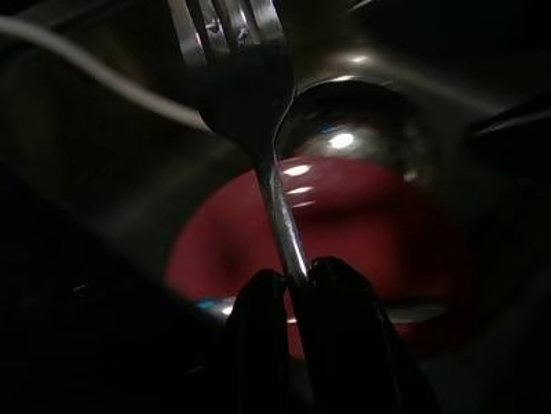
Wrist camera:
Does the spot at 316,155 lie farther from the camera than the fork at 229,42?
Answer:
Yes.
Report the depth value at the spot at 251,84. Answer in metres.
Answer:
0.125 metres.
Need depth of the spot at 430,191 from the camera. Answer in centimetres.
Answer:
50.2 centimetres.
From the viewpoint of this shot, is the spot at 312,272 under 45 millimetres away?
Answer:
No.
